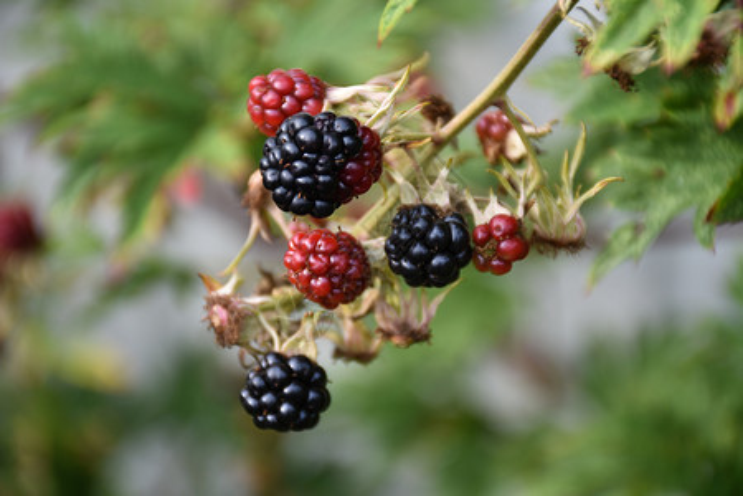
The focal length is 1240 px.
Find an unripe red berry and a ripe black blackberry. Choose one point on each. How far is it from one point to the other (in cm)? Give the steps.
Unripe red berry: at (327, 267), depth ≈ 23.2 cm
Ripe black blackberry: at (309, 162), depth ≈ 22.4 cm
Difference across the image ≈ 1.9 cm
Depth difference = 23.2 - 22.4 = 0.8 cm
Straight-line distance = sqrt(difference across the image^2 + depth difference^2) = sqrt(1.9^2 + 0.8^2) = 2.1 cm
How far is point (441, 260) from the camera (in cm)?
22.9
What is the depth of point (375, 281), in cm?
24.8
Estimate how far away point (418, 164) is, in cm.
23.8
